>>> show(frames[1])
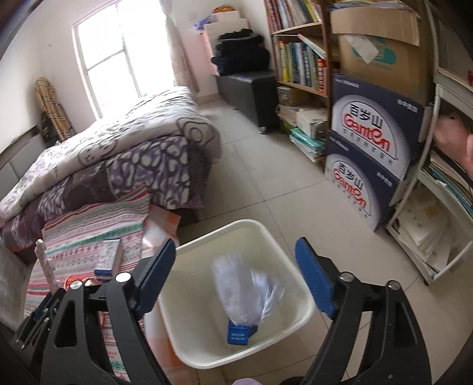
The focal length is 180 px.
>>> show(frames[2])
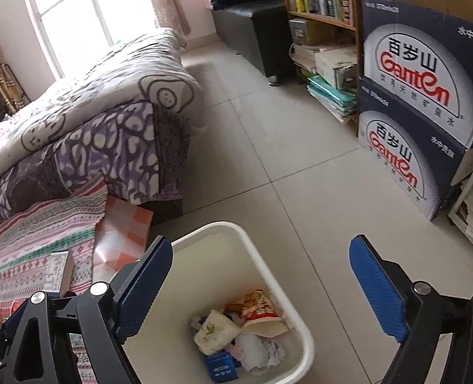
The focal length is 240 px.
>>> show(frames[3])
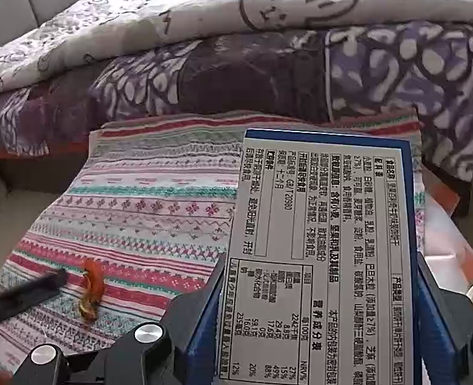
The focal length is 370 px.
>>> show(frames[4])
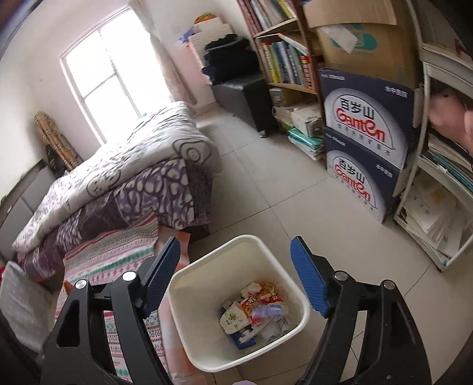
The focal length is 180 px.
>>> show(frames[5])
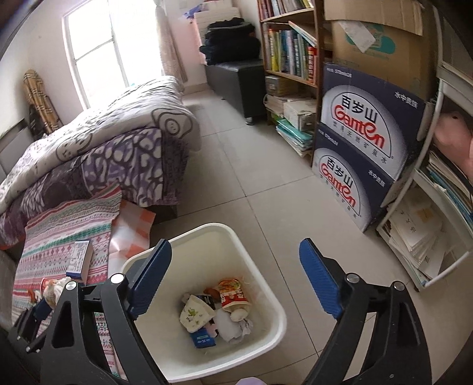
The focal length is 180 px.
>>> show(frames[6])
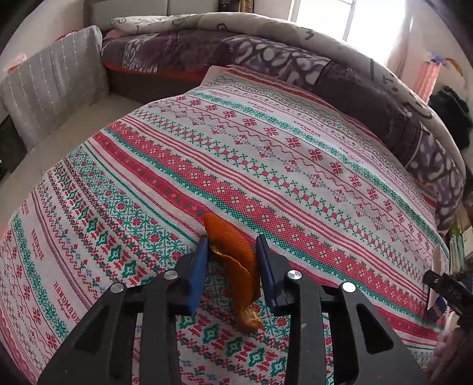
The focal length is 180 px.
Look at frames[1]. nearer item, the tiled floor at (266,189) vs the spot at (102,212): the spot at (102,212)
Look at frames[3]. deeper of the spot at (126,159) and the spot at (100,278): the spot at (126,159)
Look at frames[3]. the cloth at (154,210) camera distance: 48 cm
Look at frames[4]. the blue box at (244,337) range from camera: 37 cm
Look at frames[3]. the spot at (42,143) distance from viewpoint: 94 cm
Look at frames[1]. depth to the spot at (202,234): 67 cm
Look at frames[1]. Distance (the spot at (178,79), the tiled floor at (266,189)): 197 cm
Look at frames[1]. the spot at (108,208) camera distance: 46 cm
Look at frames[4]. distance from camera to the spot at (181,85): 195 cm
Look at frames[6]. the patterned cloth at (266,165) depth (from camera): 17 cm
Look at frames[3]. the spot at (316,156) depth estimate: 12 cm
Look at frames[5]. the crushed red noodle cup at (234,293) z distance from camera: 40 cm
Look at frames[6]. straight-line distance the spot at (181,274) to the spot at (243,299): 4 cm
